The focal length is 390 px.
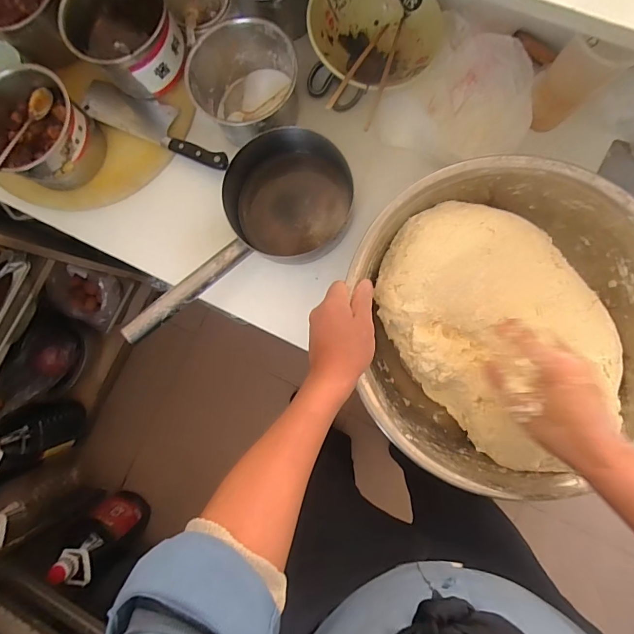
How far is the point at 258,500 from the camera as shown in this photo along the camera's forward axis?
1.073ft

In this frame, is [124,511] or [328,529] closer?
[328,529]

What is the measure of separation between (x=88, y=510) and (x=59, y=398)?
1.113 feet

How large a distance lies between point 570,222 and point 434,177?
0.206m

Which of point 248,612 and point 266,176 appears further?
point 266,176

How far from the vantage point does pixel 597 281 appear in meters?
0.523

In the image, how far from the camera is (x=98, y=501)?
1.191 m

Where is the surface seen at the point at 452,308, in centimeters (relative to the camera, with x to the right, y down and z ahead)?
(16.9, -1.3, 48.4)

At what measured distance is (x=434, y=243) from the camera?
465 mm

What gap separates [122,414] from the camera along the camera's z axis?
127.7 cm

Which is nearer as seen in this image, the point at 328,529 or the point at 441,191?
the point at 441,191

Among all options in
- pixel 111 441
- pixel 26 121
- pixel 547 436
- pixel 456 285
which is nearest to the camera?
pixel 547 436

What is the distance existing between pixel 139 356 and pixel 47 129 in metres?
0.865

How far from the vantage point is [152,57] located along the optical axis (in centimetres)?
52.2

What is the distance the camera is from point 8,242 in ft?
2.422

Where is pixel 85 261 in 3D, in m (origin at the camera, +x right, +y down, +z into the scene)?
(-0.576, -0.141, 0.950)

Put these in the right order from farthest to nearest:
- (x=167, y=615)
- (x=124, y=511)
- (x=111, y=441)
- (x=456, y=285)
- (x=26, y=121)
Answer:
(x=111, y=441)
(x=124, y=511)
(x=26, y=121)
(x=456, y=285)
(x=167, y=615)

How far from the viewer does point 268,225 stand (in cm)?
58.6

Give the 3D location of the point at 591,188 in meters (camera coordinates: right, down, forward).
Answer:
(0.320, -0.151, 0.443)

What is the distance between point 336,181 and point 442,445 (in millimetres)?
399

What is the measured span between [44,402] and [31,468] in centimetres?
17.6

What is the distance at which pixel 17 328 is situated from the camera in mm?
761

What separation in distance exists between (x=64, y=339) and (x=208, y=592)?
1.055 meters
